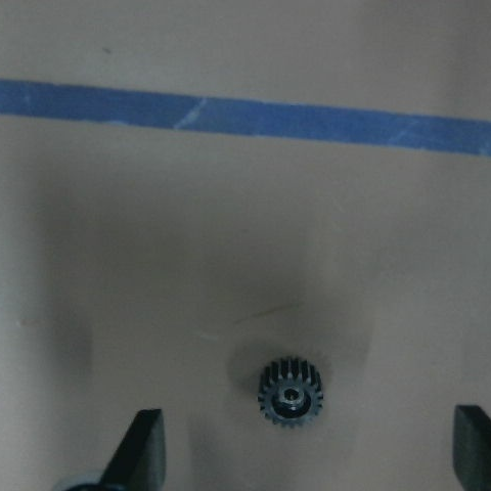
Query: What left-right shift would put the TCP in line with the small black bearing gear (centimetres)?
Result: 0.5 cm left
